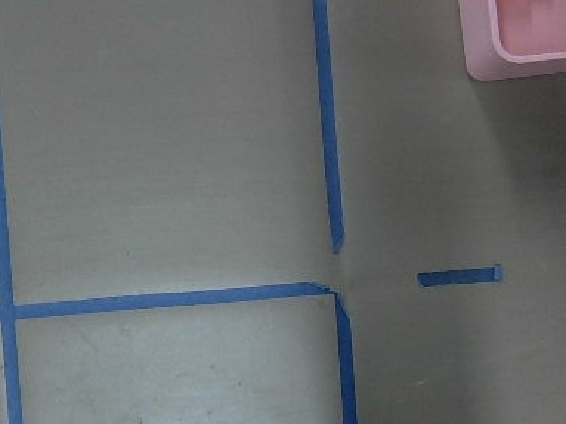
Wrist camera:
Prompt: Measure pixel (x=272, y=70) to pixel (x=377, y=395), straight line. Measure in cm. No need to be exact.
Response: 25 centimetres

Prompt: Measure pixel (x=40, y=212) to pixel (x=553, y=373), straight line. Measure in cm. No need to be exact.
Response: 39 centimetres

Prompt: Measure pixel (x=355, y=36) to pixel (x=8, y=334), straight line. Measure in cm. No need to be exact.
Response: 33 centimetres

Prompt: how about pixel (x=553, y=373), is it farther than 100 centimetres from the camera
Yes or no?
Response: no

